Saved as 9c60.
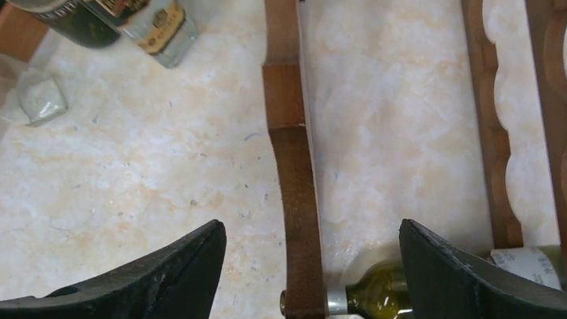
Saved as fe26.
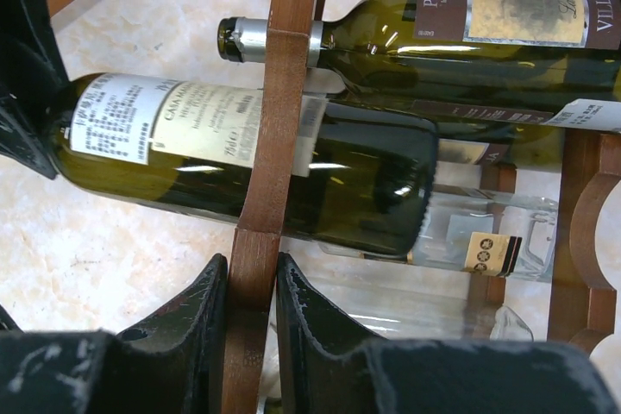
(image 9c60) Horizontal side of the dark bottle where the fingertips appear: right
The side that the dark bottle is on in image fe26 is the right.
